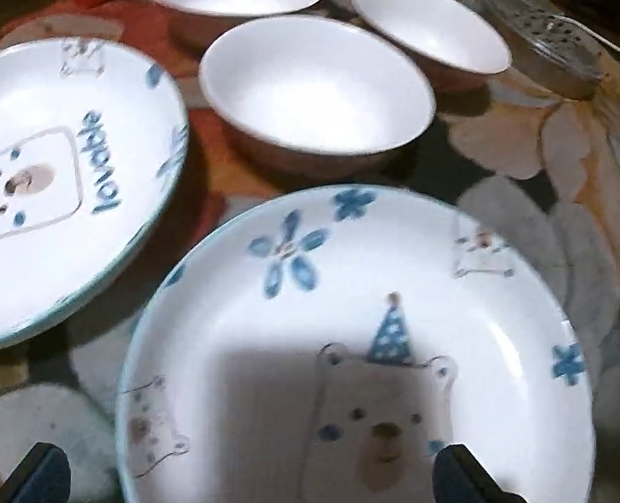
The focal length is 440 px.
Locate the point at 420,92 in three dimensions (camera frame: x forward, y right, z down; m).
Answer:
(0.208, 0.057, -0.082)

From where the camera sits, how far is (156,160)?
7.50 inches

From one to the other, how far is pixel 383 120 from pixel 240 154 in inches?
2.99

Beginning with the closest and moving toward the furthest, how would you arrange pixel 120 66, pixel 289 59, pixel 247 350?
1. pixel 247 350
2. pixel 120 66
3. pixel 289 59

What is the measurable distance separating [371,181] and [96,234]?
14.1 cm

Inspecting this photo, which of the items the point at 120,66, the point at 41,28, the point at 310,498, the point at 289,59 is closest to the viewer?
the point at 310,498

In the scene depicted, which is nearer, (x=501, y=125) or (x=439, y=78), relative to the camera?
(x=439, y=78)

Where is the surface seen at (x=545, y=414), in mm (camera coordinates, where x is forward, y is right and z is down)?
(162, 106, 66)

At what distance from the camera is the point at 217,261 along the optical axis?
0.518ft

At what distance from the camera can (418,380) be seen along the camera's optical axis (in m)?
0.173

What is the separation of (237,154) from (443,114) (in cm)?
14.5

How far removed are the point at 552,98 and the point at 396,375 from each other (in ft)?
1.028

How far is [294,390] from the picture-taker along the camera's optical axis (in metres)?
0.160

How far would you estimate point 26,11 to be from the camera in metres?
0.279

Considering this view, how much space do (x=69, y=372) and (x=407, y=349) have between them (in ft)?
0.463

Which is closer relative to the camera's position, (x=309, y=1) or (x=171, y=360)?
(x=171, y=360)

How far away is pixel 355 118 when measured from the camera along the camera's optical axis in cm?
22.7

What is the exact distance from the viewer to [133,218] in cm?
17.8

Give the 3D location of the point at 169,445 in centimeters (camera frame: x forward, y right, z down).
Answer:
(13.3, -4.8, 6.6)

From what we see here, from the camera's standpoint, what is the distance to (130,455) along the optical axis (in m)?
0.113

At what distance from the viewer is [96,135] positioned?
0.670ft

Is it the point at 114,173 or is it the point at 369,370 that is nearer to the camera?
the point at 369,370

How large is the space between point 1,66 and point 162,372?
206 millimetres
